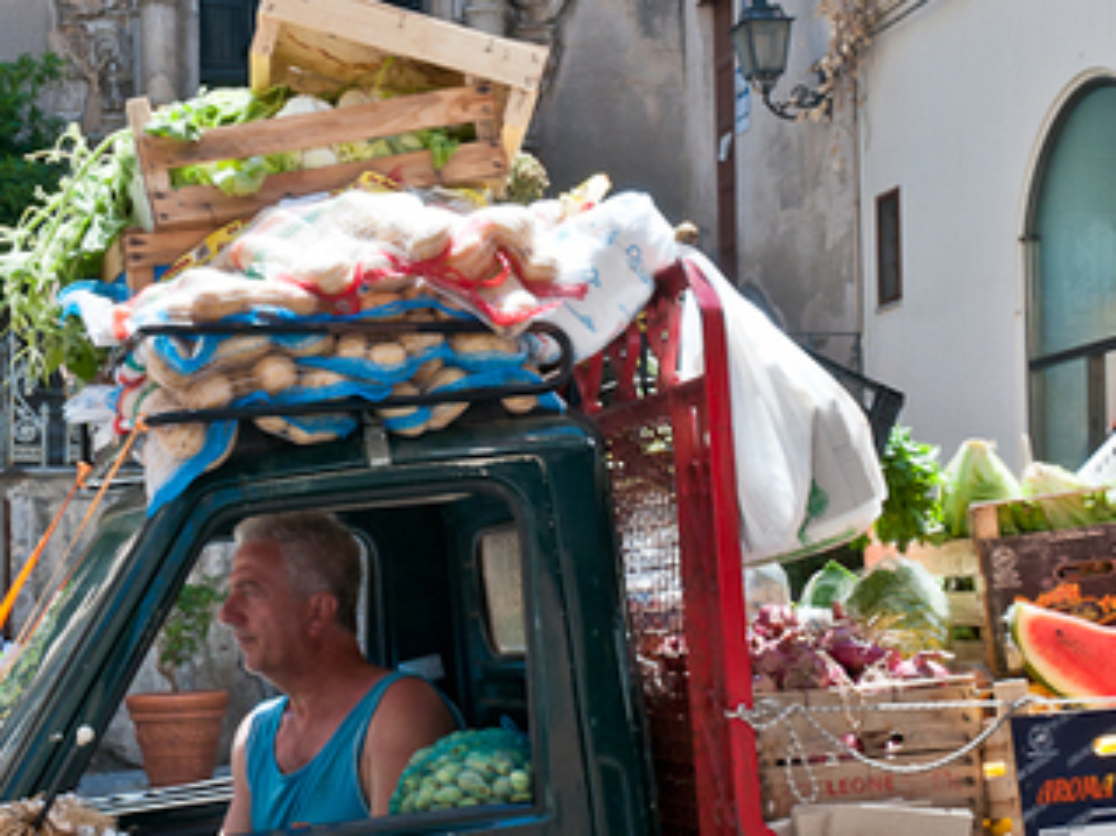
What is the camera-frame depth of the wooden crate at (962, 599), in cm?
452.7
